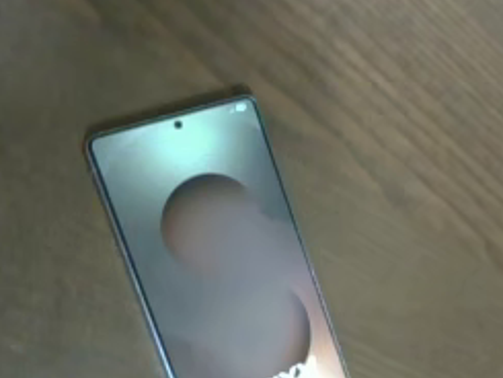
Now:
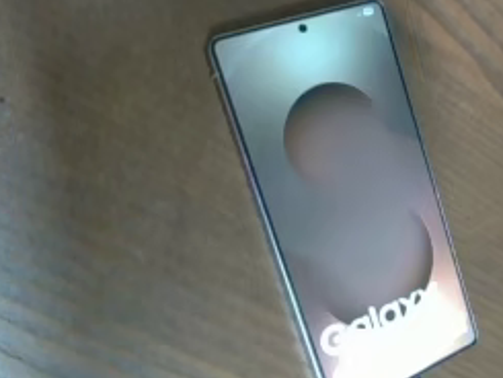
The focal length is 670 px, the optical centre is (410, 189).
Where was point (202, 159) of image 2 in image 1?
[79, 250]
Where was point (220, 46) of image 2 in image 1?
[97, 144]
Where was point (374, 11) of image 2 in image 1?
[247, 106]
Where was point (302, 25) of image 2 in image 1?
[178, 122]
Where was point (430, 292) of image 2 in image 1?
[309, 366]
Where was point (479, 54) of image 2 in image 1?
[350, 141]
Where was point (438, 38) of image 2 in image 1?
[310, 128]
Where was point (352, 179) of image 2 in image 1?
[229, 263]
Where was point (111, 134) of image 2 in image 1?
out of view
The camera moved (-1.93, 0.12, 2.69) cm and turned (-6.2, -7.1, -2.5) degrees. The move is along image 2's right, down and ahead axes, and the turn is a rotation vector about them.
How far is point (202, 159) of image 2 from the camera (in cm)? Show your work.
Match in image 1: (79, 250)
Lens distortion: small
Corrected for the turn = (79, 250) rotated by (6.2, 7.1, 2.5) degrees = (177, 164)
Parallax in x = 177 - 202 = -25 px
Pixels from centre = 177 - 410 = -233 px
Depth = (focal length × move right - pixels from centre × move ahead) / parallax = (670 × (-1.93) - (-233) × 2.69) / (-25) = (-1293.1 - (-626.77)) / (-25) = -666.33 / (-25) = 26.7 cm
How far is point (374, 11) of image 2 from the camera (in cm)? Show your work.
Match in image 1: (247, 106)
Lens distortion: small
Corrected for the turn = (247, 106) rotated by (6.2, 7.1, 2.5) degrees = (336, 28)
Parallax in x = 336 - 374 = -38 px
Pixels from centre = 336 - 410 = -74 px
Depth = (focal length × move right - pixels from centre × move ahead) / parallax = (670 × (-1.93) - (-74) × 2.69) / (-38) = (-1293.1 - (-199.06)) / (-38) = -1094.04 / (-38) = 28.8 cm
